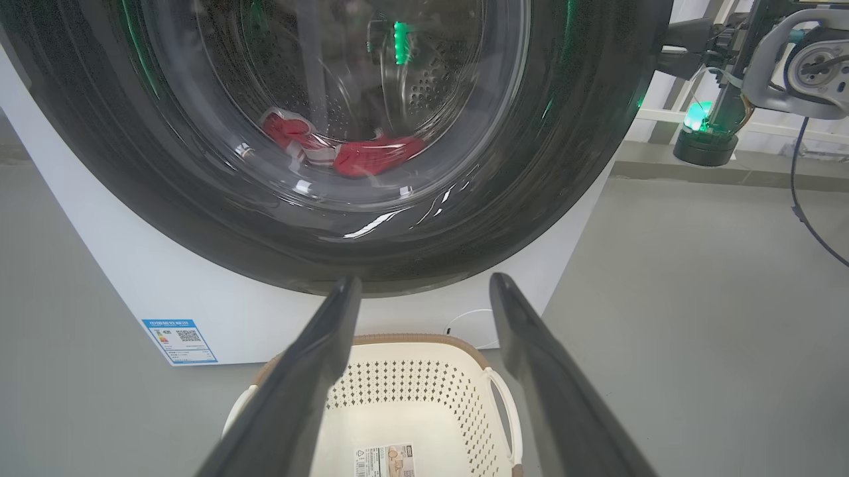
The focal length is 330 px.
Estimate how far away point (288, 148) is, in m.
0.380
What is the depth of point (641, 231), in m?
0.899
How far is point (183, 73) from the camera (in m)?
0.263
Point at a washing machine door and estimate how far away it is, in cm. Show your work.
Location: (166, 199)
Edges: (70, 148), (617, 148)
Span in the image = 617 - 70 = 547 px
Real span ~ 45.1 cm
Distance = focal length * real span / span in the image = 330 * 45.1 / 547 = 27.2 cm
